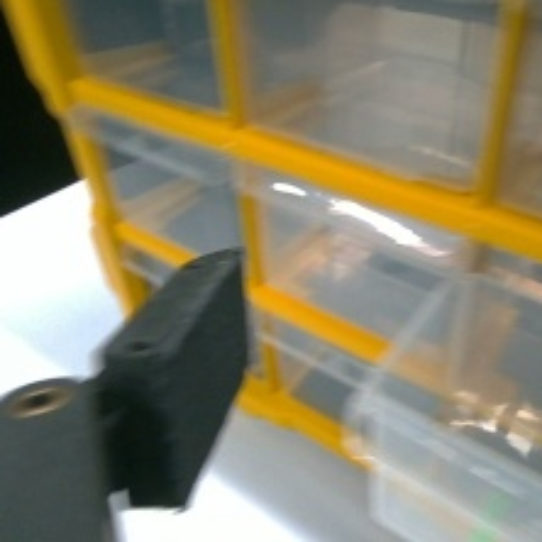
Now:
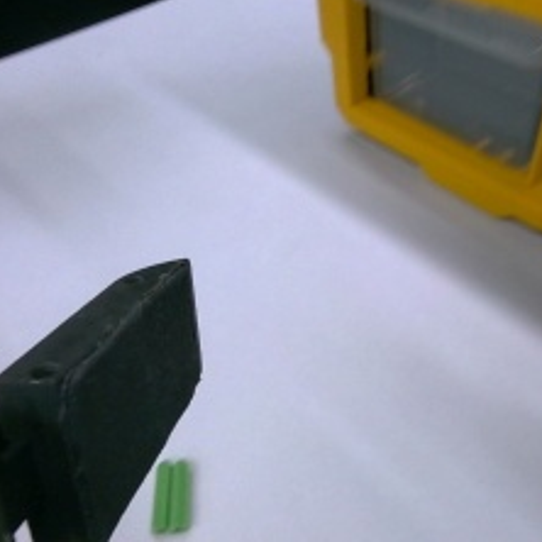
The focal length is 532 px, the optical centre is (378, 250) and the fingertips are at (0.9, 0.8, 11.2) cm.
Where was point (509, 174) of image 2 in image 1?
[256, 386]
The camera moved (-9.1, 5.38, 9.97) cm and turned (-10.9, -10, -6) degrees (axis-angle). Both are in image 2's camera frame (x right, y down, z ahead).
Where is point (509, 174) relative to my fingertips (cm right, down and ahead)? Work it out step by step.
Same point in image 1: (256, 386)
Lens distortion: small
Without the rotation = (256, 386) rotated by (10.9, 10, 6) degrees = (345, 272)
Shift in x = 345 - 509 = -164 px
Pixels from centre = 345 - 378 = -33 px
Depth = (focal length * move right - pixels from centre * move ahead) / shift = (532 * (-9.1) - (-33) * 9.97) / (-164) = (-4841.2 - (-329.01)) / (-164) = -4512.19 / (-164) = 27.5 cm
Right of the camera = (x - centre x) * depth / focal length = (509 - 378) * 27.5 / 532 = 6.8 cm
Down from the camera = (y - centre y) * depth / focal length = (174 - 250) * 27.5 / 532 = -3.9 cm
Offset = (right, down, depth) - fingertips = (6.8, -3.9, 27.5) - (0.9, 0.8, 11.2) = (5.9, -4.7, 16.3) cm
Between the fingers? no
